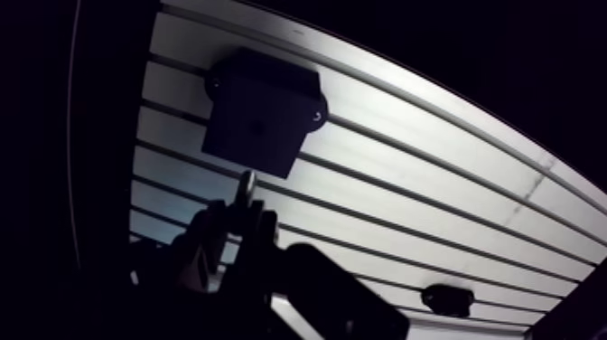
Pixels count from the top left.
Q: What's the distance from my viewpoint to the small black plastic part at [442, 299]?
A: Close to 18.7 inches.
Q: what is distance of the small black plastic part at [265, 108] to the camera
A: 9.9 inches from the camera.
